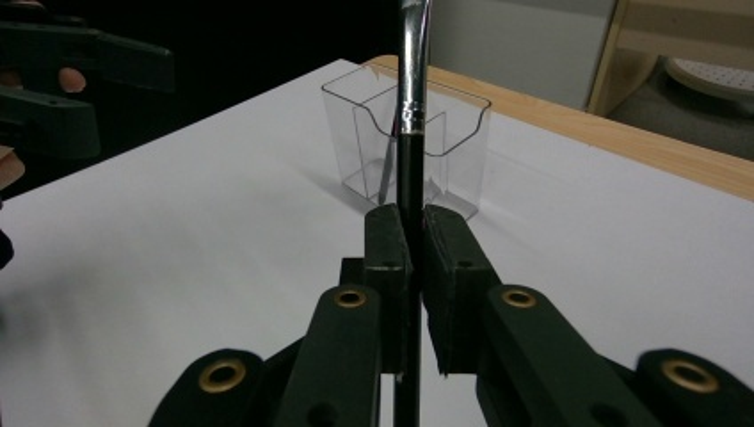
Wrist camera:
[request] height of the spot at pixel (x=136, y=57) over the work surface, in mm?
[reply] Its height is 165 mm.
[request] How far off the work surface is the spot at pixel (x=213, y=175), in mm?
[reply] It's 0 mm up.
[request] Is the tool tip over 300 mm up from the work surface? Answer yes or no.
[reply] No
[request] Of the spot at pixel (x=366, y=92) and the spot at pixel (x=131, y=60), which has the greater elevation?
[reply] It's the spot at pixel (x=131, y=60).
